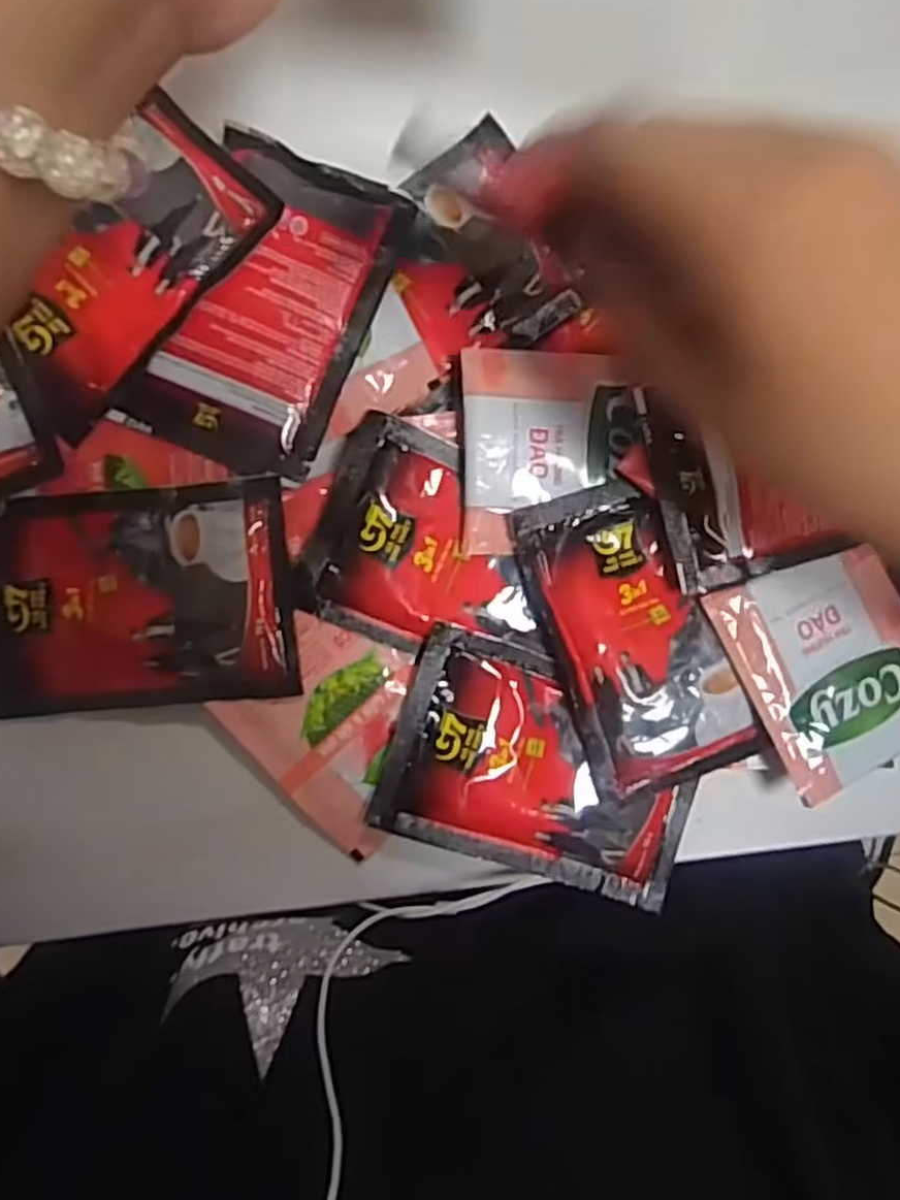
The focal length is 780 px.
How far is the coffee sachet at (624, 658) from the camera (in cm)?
25.3
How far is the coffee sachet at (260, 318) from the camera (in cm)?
24.5
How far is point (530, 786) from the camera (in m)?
0.249
